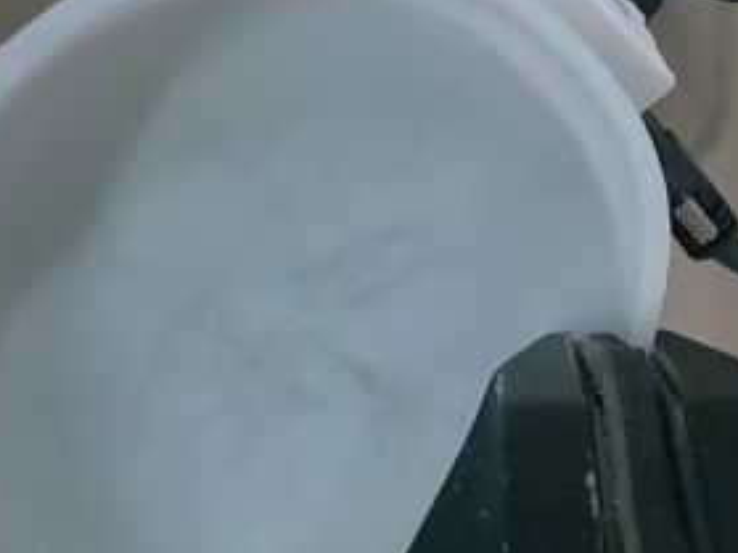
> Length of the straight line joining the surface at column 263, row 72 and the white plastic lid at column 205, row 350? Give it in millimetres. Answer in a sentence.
The real-world distance between the surface at column 263, row 72 and the white plastic lid at column 205, row 350 is approximately 30 mm.
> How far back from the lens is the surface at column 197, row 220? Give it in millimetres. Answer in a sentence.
Along the camera's viewing axis, the surface at column 197, row 220 is 111 mm out.
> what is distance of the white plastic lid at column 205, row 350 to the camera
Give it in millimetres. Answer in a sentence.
From where the picture was taken, the white plastic lid at column 205, row 350 is about 114 mm away.
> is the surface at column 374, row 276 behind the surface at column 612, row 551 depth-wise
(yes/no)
yes
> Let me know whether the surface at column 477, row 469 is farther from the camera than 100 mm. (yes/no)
no
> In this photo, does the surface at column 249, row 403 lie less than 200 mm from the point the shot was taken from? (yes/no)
yes
